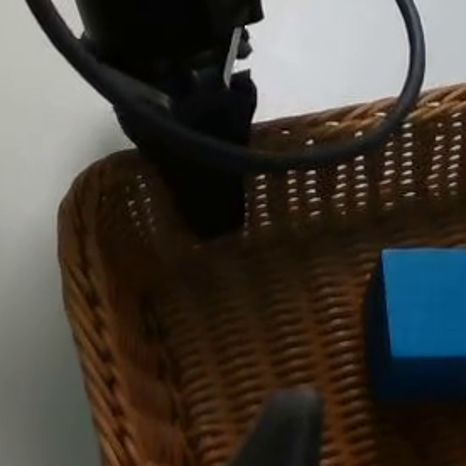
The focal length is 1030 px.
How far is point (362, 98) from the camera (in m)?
0.556
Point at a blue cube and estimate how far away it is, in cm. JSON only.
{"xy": [436, 299], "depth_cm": 42.9}
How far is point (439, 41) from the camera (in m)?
0.587
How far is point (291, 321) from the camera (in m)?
0.470
